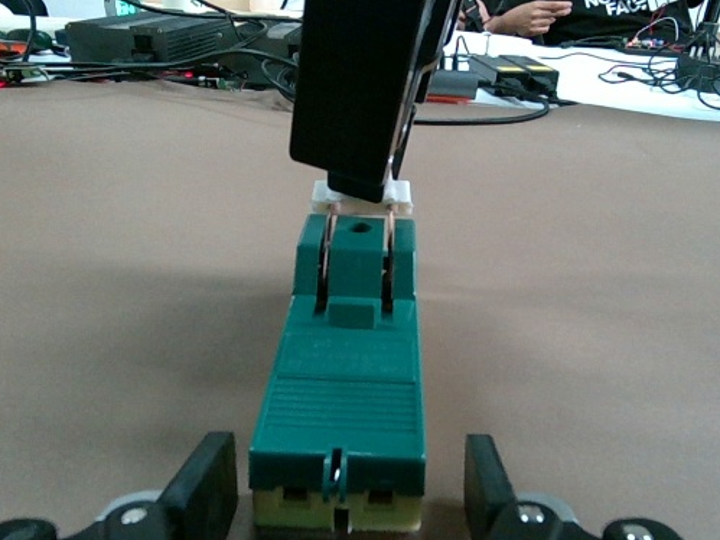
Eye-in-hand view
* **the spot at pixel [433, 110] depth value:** 22.7 in
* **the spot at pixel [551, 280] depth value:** 10.5 in
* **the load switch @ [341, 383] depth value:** 6.1 in
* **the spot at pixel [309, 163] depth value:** 7.1 in
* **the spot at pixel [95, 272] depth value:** 10.6 in
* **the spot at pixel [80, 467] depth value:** 6.6 in
